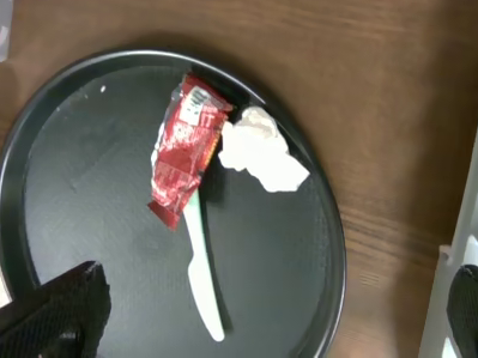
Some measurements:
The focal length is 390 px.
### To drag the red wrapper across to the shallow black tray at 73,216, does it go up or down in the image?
Down

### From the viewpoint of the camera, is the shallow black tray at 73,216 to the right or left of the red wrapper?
Left

